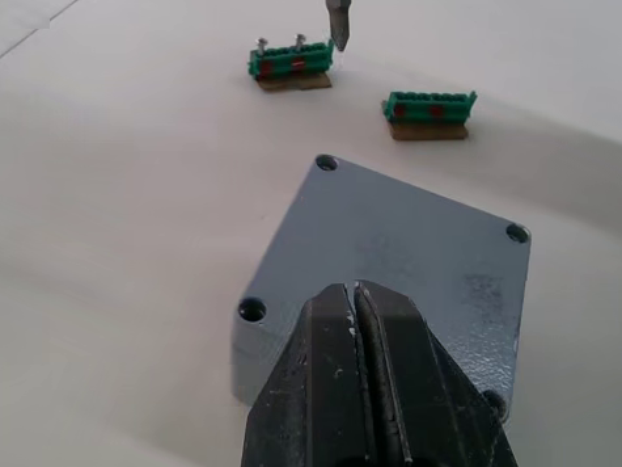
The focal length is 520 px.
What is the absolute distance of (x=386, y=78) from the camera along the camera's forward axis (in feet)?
0.917

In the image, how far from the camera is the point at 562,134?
269 mm

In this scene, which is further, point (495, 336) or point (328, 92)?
point (328, 92)

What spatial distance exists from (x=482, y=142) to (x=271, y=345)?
0.184 meters

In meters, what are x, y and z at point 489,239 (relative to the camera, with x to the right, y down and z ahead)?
(0.051, 0.002, 0.149)

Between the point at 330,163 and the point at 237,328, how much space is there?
0.066m

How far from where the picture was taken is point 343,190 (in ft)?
0.511

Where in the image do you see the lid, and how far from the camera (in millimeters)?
[419, 253], 146 millimeters

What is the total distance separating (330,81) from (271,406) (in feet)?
0.744

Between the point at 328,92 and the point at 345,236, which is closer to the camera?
the point at 345,236

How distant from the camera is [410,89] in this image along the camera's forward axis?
27.6cm

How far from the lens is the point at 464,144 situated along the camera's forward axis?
256 millimetres

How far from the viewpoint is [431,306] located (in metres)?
0.134

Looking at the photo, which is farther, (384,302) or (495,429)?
(384,302)

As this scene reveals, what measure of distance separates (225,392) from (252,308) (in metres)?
0.046

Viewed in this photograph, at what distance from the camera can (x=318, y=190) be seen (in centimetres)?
15.5

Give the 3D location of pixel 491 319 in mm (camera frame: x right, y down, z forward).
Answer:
(47, 22, 134)

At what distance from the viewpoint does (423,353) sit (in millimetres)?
68
